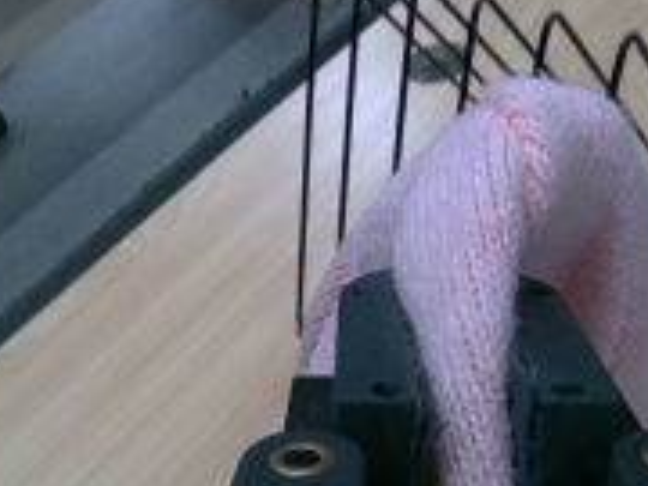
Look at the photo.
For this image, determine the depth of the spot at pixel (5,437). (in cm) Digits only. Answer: 46.4
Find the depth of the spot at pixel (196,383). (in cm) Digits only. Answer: 44.7
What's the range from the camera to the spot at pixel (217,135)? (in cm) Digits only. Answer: 163.2
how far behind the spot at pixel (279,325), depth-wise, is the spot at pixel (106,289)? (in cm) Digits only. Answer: 6.9
